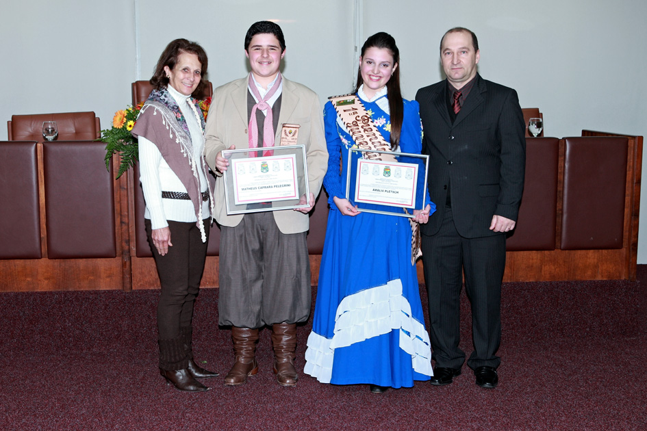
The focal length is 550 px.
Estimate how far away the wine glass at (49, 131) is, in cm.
329.9
